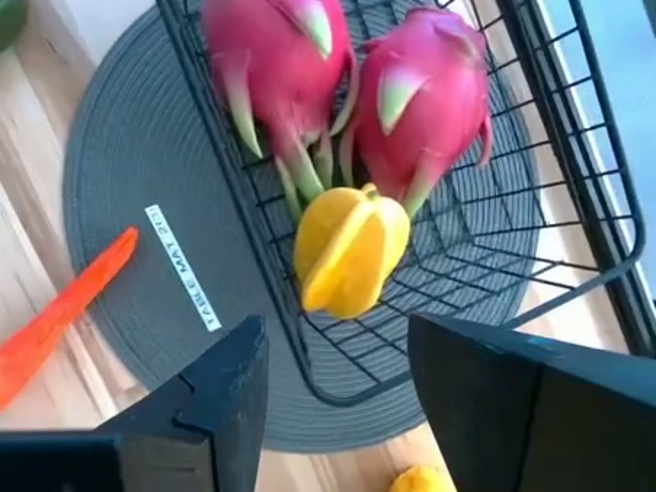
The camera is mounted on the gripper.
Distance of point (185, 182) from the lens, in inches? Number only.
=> 13.0
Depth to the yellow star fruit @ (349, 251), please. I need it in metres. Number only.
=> 0.289
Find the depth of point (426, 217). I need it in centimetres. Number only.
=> 38.9
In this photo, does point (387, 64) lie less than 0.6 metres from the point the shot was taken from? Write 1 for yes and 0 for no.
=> 1
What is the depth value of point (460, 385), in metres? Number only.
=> 0.079
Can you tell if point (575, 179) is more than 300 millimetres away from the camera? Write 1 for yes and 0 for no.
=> 1
